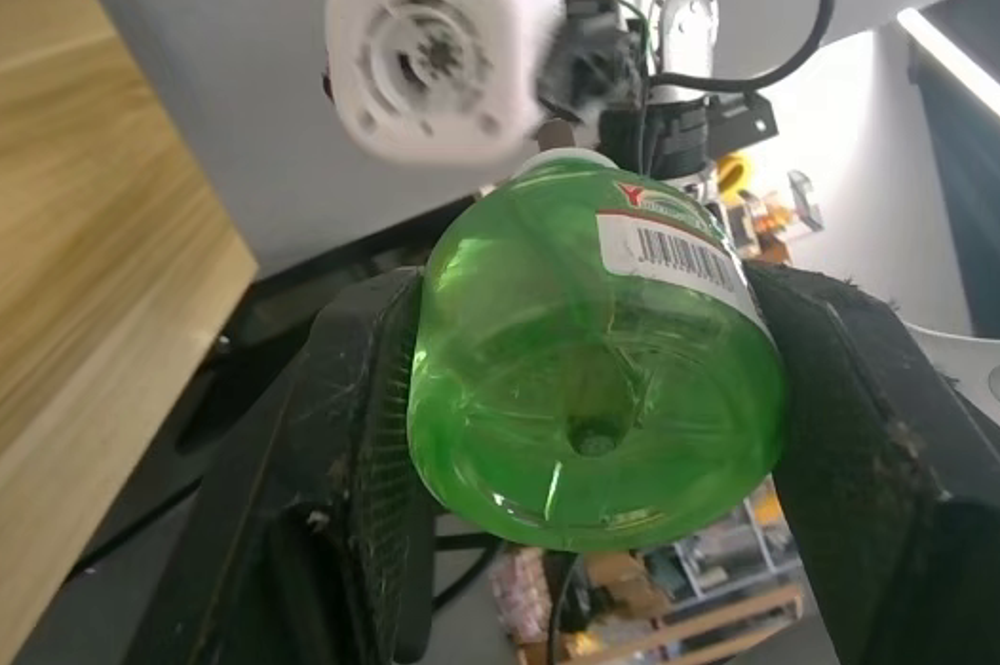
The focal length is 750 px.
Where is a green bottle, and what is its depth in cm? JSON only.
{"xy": [596, 401], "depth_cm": 8.4}
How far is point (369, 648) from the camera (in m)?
0.068
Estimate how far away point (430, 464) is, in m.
0.087
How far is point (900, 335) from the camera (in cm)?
7.4
